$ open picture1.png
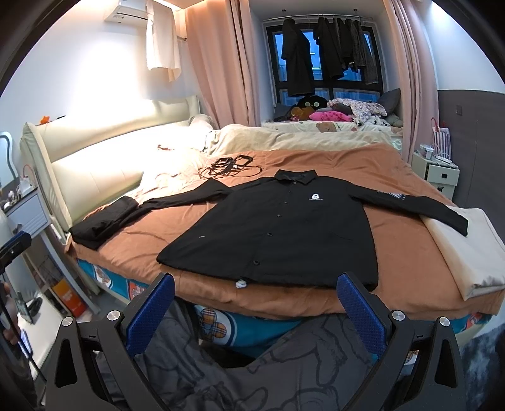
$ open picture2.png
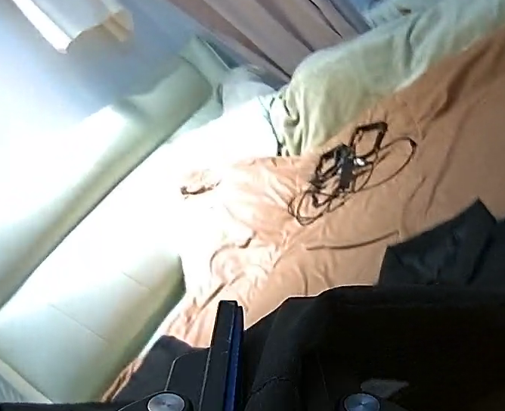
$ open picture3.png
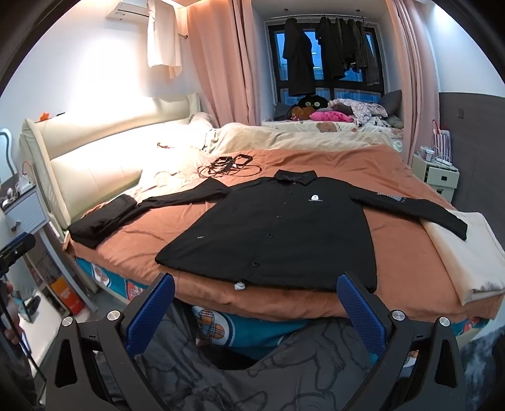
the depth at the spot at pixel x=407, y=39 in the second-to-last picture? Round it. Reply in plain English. The camera is separated from the spot at pixel x=407, y=39 in the second-to-last picture by 1.3 m.
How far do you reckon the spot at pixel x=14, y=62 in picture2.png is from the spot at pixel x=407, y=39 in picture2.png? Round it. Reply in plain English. From the spot at pixel x=14, y=62 in picture2.png to the spot at pixel x=407, y=39 in picture2.png it is 1.5 m.
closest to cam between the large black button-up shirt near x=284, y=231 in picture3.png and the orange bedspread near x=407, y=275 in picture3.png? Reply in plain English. Of the large black button-up shirt near x=284, y=231 in picture3.png and the orange bedspread near x=407, y=275 in picture3.png, the camera is closer to the orange bedspread.
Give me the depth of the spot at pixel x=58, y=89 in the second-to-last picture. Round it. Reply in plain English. Measured from the camera, the spot at pixel x=58, y=89 in the second-to-last picture is 1.7 m away.
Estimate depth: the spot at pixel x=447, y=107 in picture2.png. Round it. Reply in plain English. The image puts the spot at pixel x=447, y=107 in picture2.png at a depth of 1.0 m.
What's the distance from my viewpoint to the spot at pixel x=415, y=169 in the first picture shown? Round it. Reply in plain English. The image puts the spot at pixel x=415, y=169 in the first picture shown at a depth of 1.3 m.
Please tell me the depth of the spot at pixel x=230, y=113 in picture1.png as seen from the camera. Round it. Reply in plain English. The distance from the camera to the spot at pixel x=230, y=113 in picture1.png is 1.8 m.
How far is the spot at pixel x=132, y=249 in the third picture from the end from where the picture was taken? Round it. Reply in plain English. The depth at the spot at pixel x=132, y=249 in the third picture from the end is 0.5 m.
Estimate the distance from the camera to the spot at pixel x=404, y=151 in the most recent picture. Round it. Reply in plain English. The spot at pixel x=404, y=151 in the most recent picture appears at a camera distance of 1.4 m.
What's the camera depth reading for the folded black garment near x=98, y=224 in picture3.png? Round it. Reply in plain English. The distance from the camera to the folded black garment near x=98, y=224 in picture3.png is 0.5 m.
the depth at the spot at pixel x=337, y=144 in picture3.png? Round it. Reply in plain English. Seen from the camera, the spot at pixel x=337, y=144 in picture3.png lies at a depth of 1.1 m.
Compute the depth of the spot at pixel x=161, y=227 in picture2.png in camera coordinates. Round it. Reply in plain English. In camera coordinates, the spot at pixel x=161, y=227 in picture2.png has a depth of 1.6 m.
